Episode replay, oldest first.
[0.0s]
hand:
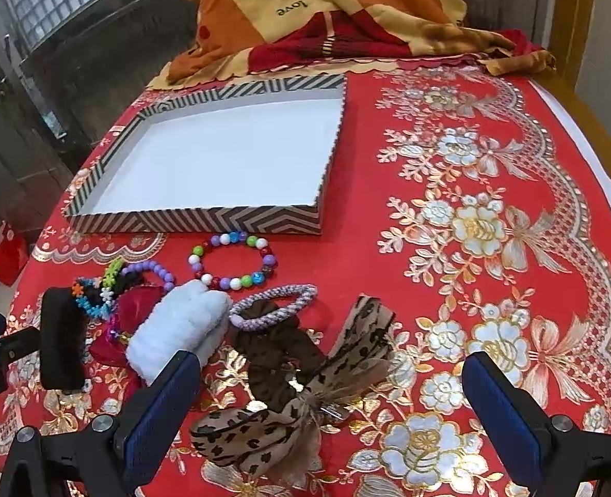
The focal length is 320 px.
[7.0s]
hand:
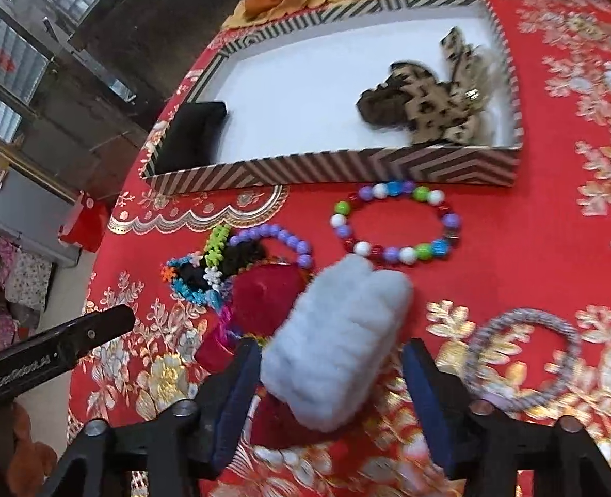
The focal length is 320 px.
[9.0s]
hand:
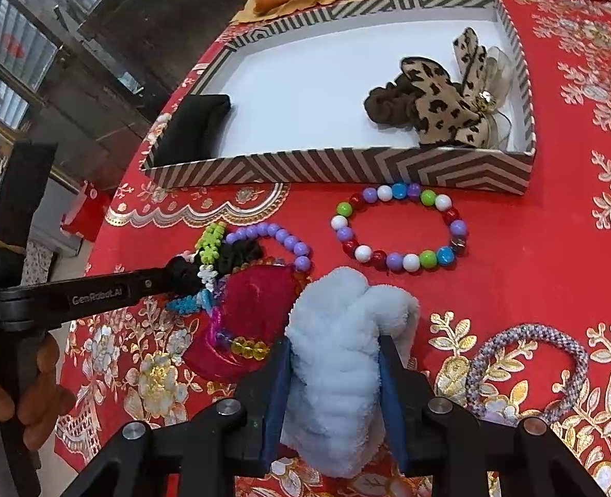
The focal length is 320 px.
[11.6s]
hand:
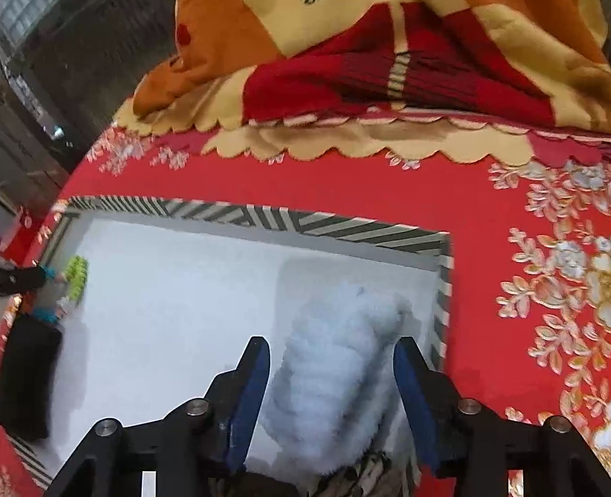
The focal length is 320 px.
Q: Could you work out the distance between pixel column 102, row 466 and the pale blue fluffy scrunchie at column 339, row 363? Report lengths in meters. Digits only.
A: 0.088
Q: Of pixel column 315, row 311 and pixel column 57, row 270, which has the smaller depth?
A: pixel column 315, row 311
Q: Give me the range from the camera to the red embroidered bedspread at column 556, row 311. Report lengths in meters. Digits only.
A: 0.135
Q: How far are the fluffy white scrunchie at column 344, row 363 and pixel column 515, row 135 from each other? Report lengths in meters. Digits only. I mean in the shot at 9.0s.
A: 0.169
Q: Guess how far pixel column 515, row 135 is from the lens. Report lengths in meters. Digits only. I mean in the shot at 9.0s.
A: 0.157
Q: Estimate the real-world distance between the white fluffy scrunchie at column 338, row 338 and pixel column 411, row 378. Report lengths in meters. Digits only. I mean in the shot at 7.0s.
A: 0.040
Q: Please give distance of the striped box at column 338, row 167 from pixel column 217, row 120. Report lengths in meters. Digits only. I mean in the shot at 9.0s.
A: 0.169
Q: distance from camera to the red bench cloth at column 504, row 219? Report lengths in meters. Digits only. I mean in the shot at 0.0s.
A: 0.237
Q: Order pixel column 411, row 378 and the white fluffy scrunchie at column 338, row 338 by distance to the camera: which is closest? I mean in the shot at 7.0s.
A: pixel column 411, row 378
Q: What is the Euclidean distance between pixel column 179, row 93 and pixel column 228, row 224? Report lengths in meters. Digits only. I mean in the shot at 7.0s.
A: 0.296
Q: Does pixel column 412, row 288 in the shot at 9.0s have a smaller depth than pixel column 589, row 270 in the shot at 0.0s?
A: yes
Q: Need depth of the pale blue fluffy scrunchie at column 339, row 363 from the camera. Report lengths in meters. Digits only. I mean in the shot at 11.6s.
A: 0.112
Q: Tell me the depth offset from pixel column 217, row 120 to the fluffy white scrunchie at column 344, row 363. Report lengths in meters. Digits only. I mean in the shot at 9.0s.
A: -0.186
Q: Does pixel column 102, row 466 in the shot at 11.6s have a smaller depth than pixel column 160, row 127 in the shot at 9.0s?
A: yes
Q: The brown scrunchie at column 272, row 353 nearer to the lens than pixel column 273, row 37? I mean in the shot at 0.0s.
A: yes
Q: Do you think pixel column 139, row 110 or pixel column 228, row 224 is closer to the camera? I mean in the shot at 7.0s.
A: pixel column 228, row 224
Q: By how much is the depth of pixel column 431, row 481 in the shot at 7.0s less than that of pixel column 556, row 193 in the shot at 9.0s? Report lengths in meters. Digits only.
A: 0.021
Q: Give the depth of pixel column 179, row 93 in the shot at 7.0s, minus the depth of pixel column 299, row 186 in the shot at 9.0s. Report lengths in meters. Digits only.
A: 0.189
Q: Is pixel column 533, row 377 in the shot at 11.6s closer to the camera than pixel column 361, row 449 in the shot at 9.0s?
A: no
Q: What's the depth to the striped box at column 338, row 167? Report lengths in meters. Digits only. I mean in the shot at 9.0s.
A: 0.188
